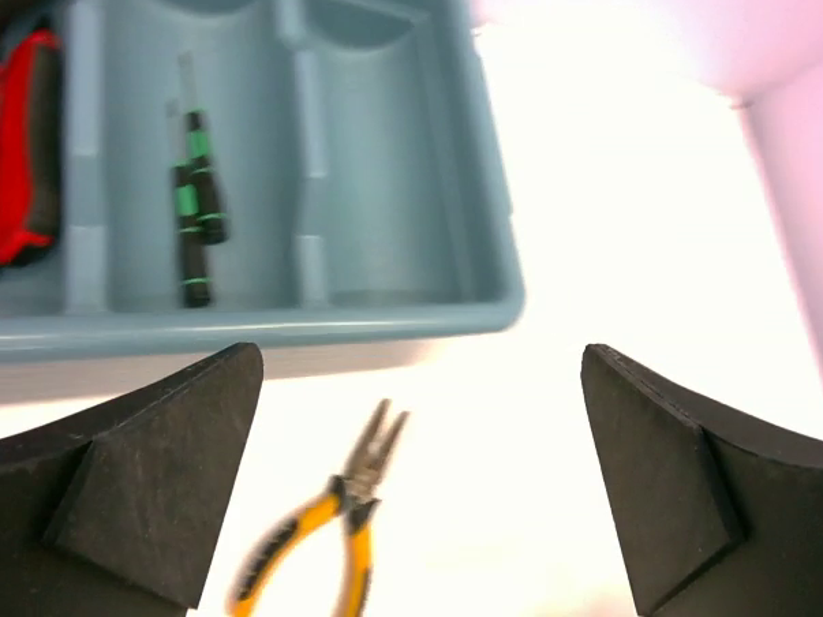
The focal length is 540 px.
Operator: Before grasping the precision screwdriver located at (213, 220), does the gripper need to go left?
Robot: Yes.
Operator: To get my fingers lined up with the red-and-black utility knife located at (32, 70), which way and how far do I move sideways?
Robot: Left 221 mm.
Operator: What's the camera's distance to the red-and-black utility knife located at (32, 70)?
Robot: 293 mm.
